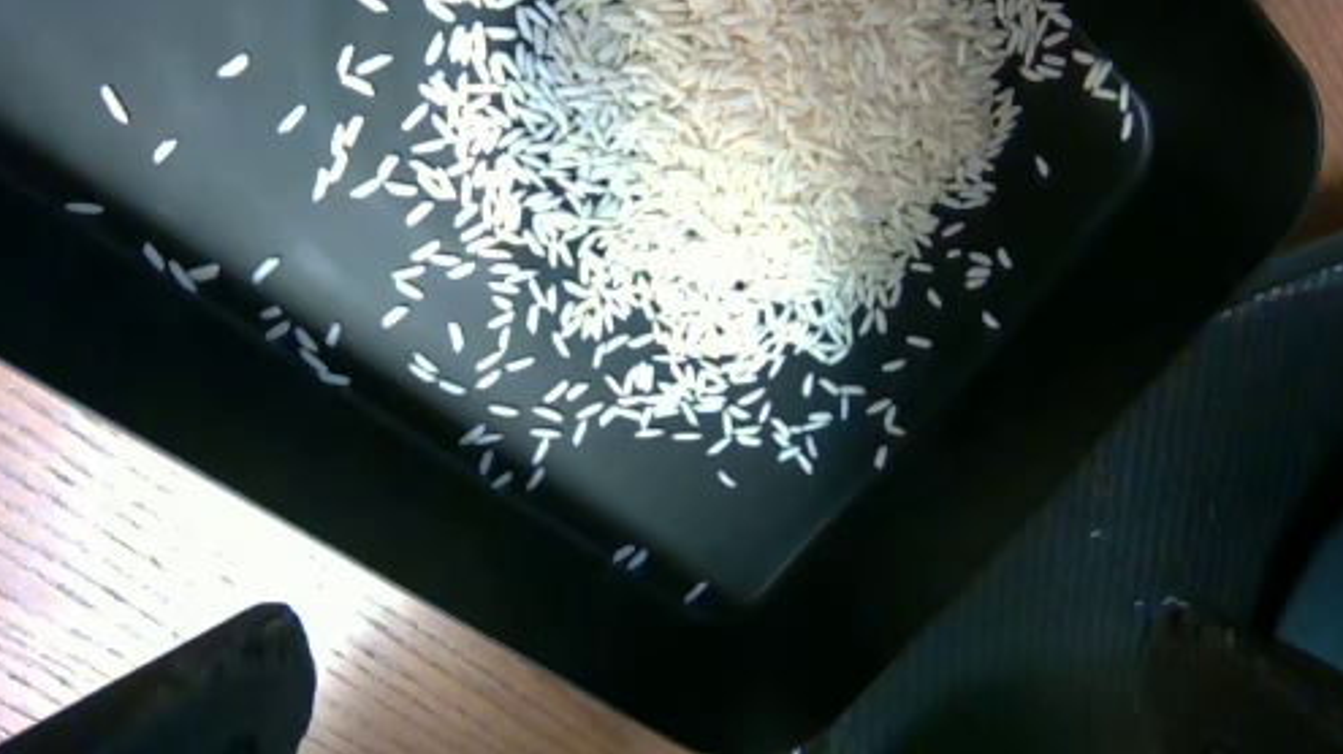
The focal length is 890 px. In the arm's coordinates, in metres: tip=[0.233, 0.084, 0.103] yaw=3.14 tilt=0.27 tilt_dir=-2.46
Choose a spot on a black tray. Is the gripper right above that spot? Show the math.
Black tray: pixel (1, 20)
Going straight down, the gripper lands at: (623, 346)
Offset right in the picture ≈ -0.111 m
Offset up in the picture ≈ 0.068 m
Picture right, in the arm's axes = (cos(yaw), sin(yaw)) = (cos(3.14), sin(3.14)) = (-1.000, 0.002)
Picture up, in the arm's axes = (-sin(yaw), cos(yaw)) = (-0.002, -1.000)
Move = offset right * picture right + offset up * picture up = -0.111 * (-1.000, 0.002) + 0.068 * (-0.002, -1.000) = (0.111, -0.068) m
New position = tip + move = (0.233, 0.084) + (0.111, -0.068) = (0.344, 0.016) m
Distance to move = sqrt(0.111^2 + (-0.068)^2) = 0.130 m
Lined up (within 0.02 m)? 0.130 >= 0.02, so no
